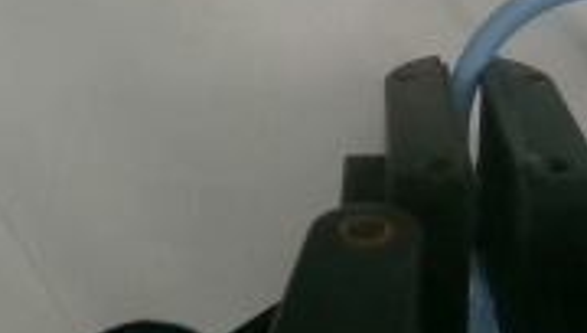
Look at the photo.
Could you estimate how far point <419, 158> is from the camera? 7.7cm.
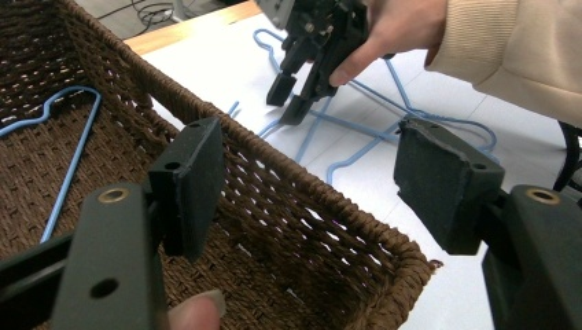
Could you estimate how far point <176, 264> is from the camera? 22.5cm.
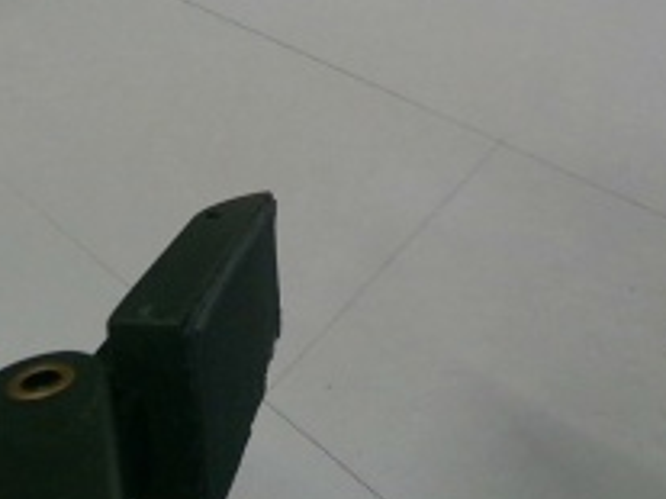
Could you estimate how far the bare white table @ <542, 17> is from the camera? 21.7cm.
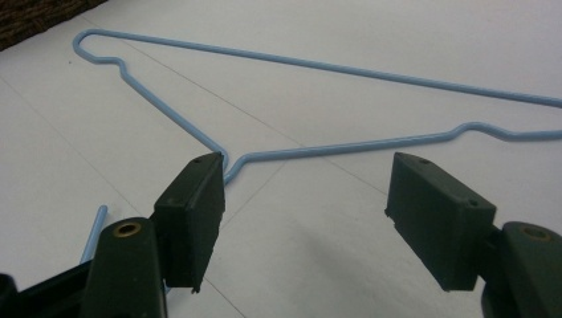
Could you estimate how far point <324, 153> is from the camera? 17.7cm.
